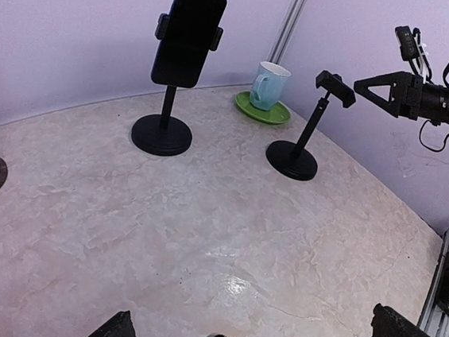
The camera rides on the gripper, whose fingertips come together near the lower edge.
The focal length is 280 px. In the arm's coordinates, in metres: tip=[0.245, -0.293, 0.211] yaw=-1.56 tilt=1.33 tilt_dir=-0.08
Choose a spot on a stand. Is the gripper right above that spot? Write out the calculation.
Stand: at (162, 135)
Spot straight below the gripper: below the picture
Error right in the picture ≈ -0.099 m
Error up in the picture ≈ 0.378 m
Picture right, in the arm's axes = (cos(yaw), sin(yaw)) = (cos(-1.56), sin(-1.56)) = (0.011, -1.000)
Picture up, in the arm's axes = (-sin(yaw), cos(yaw)) = (1.000, 0.011)
Move = error right * picture right + error up * picture up = -0.099 * (0.011, -1.000) + 0.378 * (1.000, 0.011) = (0.377, 0.103) m
New position = tip + move = (0.245, -0.293) + (0.377, 0.103) = (0.622, -0.190) m
Length of the move = sqrt(0.377^2 + 0.103^2) = 0.391 m
Lined up (within 0.02 m)? 0.391 >= 0.02, so no
